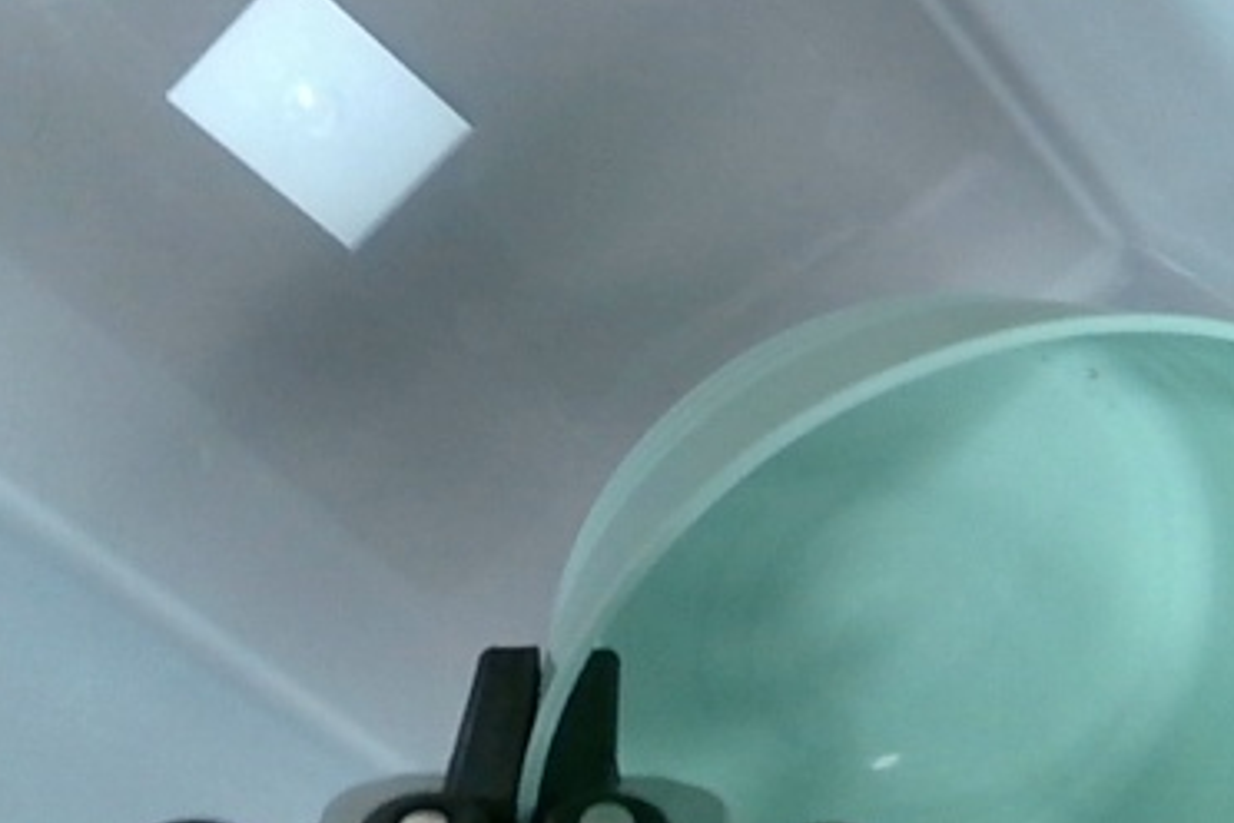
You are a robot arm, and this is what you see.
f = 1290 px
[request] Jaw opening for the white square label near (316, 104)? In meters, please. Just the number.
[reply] 0.047
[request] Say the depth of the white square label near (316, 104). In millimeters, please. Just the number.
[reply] 246
